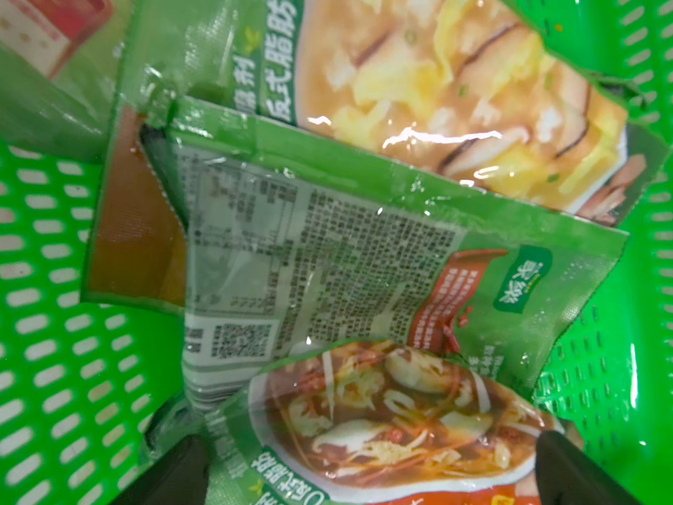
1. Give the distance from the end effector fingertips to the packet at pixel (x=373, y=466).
0.007 meters.
